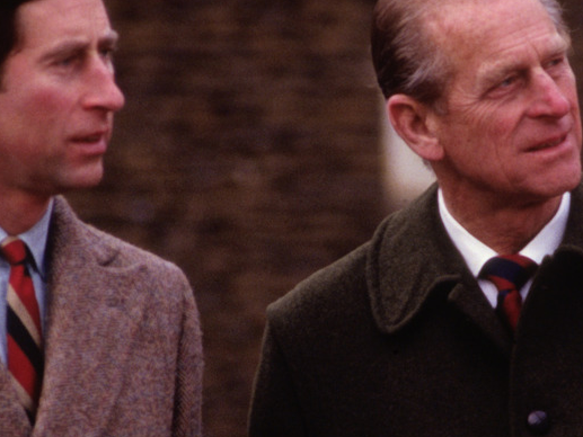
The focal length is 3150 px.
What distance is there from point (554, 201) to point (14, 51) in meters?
1.13

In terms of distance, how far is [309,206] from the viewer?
1386cm

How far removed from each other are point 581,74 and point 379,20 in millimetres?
7667

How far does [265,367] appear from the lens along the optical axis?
250 inches

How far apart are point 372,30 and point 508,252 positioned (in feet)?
2.19

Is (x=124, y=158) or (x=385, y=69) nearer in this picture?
(x=385, y=69)

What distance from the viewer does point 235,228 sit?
13858 mm

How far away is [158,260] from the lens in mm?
6340

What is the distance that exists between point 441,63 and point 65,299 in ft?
2.88

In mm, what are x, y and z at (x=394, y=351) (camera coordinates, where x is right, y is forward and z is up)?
(200, 6131, -260)

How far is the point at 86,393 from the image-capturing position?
5.71 metres

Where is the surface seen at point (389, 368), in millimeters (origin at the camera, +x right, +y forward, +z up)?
(190, 6112, -292)

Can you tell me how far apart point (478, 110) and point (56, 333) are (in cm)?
93

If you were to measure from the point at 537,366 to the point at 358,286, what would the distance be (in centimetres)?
59

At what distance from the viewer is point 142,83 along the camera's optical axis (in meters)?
13.9

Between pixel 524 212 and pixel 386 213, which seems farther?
pixel 386 213

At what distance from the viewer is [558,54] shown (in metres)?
6.01

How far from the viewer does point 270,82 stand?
548 inches

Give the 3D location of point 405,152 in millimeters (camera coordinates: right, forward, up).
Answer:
(502, 13877, 291)

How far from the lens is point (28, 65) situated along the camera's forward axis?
5.73 meters

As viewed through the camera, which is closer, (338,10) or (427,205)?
(427,205)
